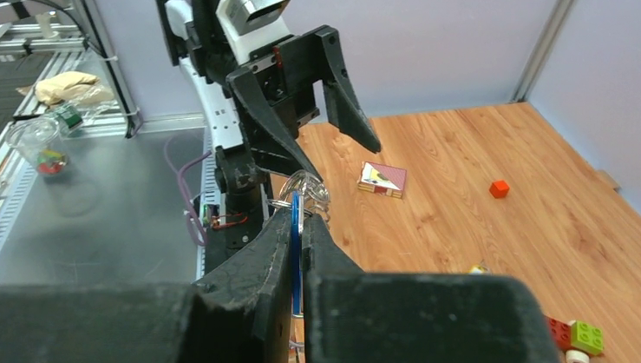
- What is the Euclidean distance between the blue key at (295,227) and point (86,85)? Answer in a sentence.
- That's roughly 100.4 centimetres.
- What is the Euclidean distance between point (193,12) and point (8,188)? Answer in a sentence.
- That's roughly 63.3 centimetres.
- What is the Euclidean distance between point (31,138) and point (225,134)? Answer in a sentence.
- That's roughly 41.5 centimetres.
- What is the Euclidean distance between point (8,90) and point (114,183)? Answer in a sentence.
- That's roughly 225.8 centimetres.
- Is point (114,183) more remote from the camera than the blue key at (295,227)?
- Yep.
